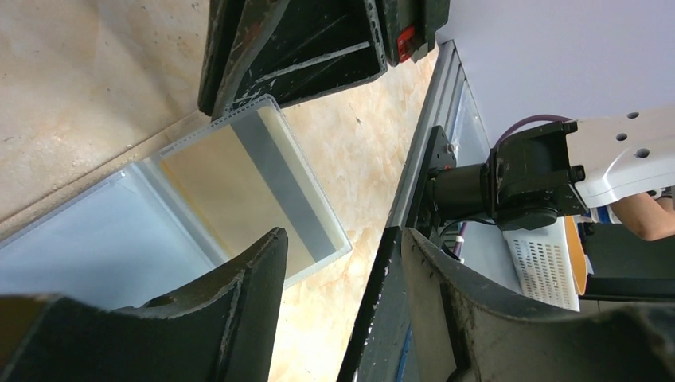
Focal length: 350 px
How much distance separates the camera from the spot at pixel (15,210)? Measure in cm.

11.3cm.

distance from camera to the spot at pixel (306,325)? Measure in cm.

21.8cm.

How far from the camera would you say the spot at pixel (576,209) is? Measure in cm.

30.1cm.

